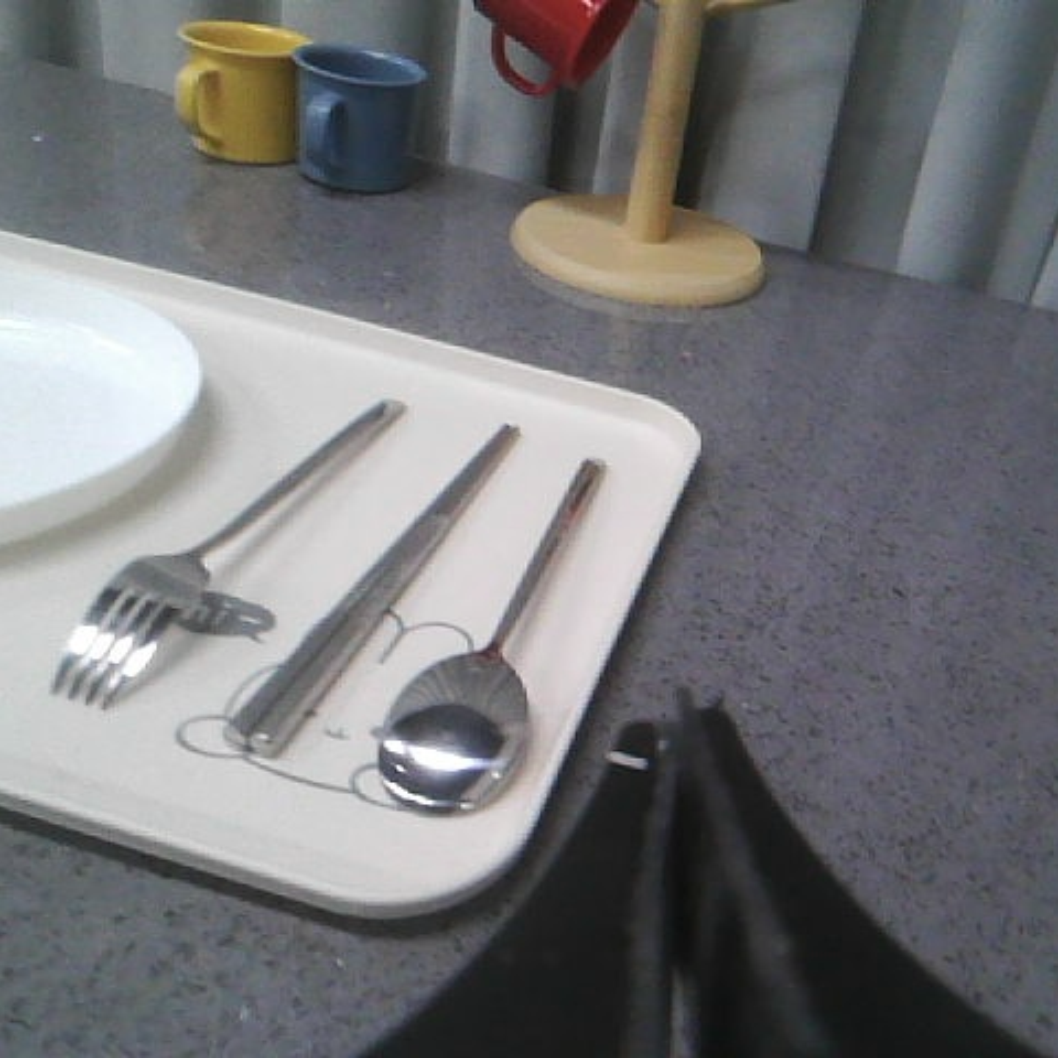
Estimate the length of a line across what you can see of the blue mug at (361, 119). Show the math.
True size ≈ 6.2 cm
Opposite edges: (299, 111), (410, 126)
Size in pixels = √((410 - 299)² + (126 - 111)²) = 112 px
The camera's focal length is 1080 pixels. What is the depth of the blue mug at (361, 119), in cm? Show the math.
Distance = focal length × true size / size in pixels = 1080 × 6.2 / 112 = 59.8 cm
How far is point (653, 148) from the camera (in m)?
0.599
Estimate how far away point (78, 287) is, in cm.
43.1
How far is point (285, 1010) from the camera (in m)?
0.224
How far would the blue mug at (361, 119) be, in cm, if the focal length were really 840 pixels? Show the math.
Distance = focal length × true size / size in pixels = 840 × 6.2 / 112 = 46.5 cm
